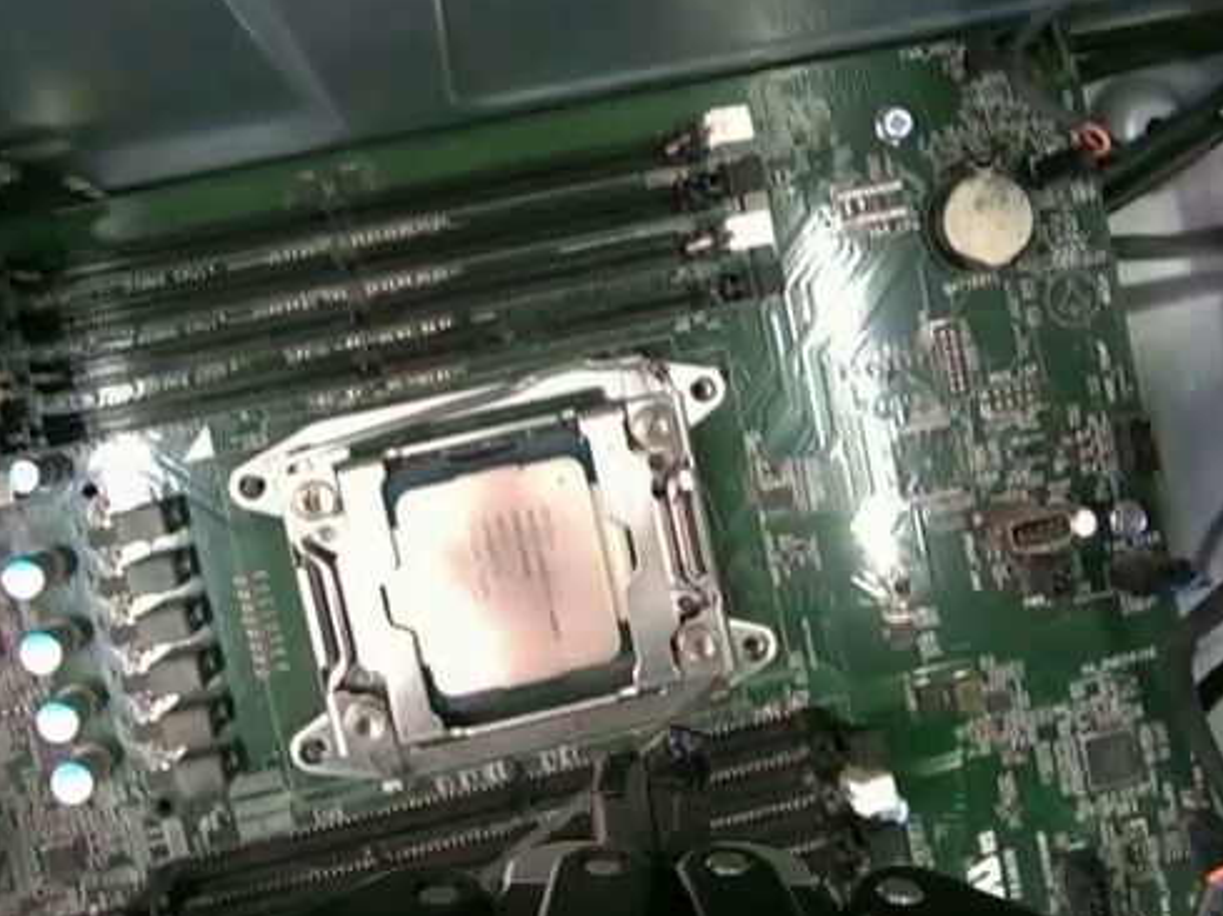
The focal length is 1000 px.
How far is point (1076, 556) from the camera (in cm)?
22.0
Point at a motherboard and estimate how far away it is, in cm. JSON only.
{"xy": [266, 521], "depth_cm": 20.4}
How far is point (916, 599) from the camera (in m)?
0.217
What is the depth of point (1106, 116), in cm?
23.2
